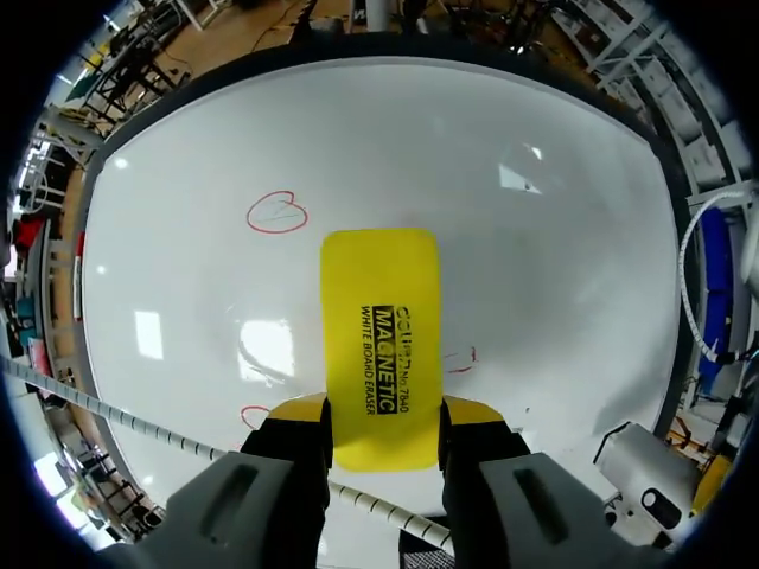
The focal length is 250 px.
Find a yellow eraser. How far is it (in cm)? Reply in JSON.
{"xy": [381, 273], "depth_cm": 9.0}
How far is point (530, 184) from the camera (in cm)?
15.7
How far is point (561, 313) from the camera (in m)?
0.159
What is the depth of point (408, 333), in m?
0.089
